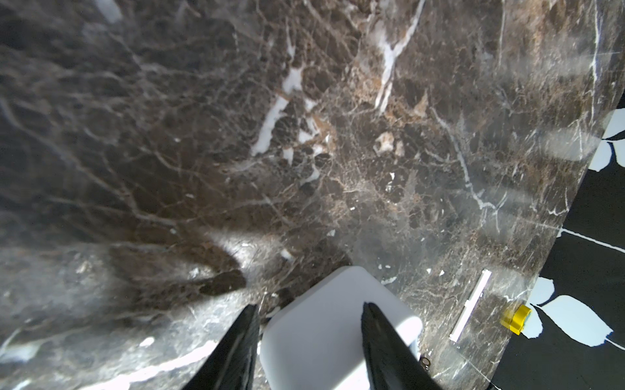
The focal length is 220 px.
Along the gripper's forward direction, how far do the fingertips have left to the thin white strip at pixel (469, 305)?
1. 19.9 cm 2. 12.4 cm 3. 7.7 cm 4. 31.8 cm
2.
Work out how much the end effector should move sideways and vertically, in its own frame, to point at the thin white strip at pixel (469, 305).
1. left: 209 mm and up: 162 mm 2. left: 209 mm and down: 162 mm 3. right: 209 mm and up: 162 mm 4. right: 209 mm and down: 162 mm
4.
